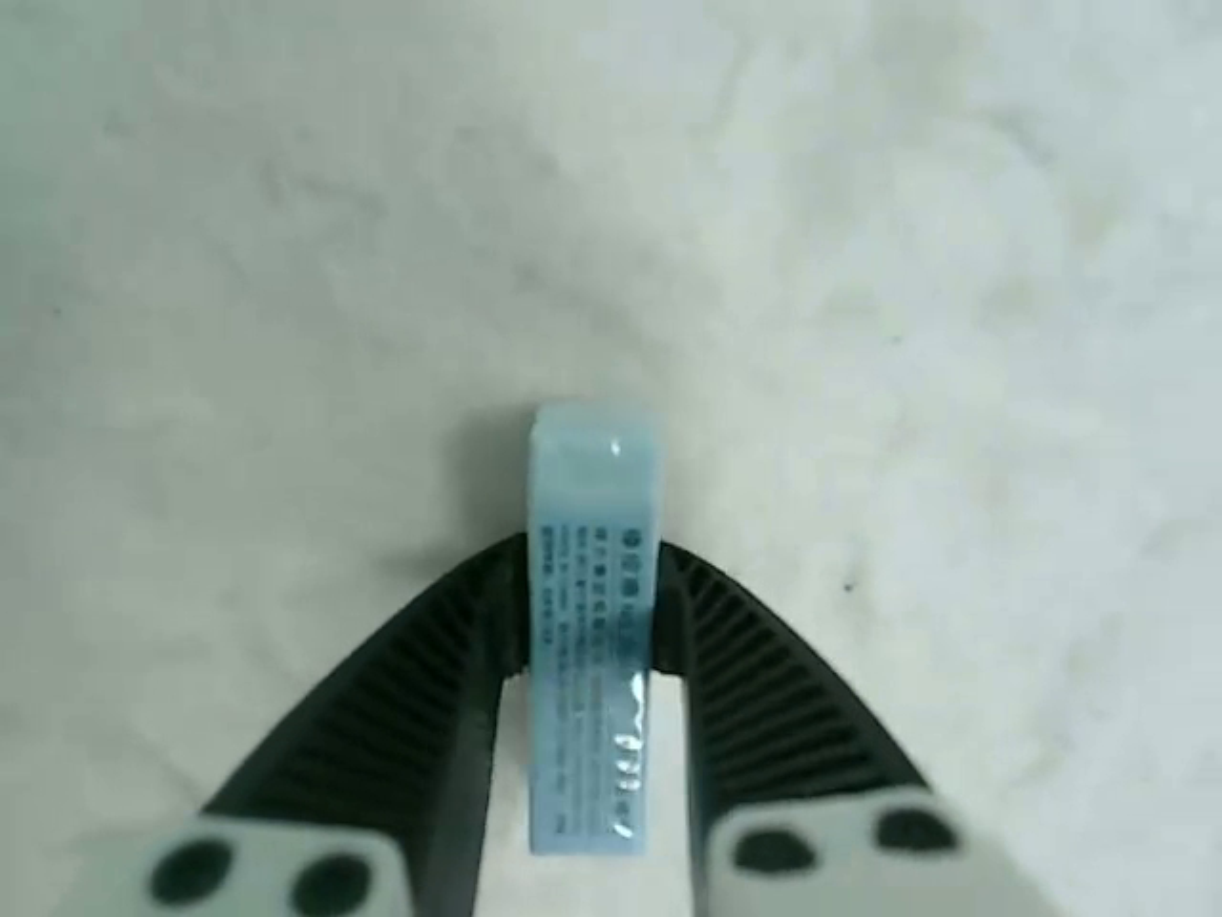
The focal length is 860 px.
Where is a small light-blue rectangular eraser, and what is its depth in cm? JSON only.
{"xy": [596, 453], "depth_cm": 11.3}
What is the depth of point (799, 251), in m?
0.12
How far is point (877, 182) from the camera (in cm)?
11.3
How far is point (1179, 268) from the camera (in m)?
0.12
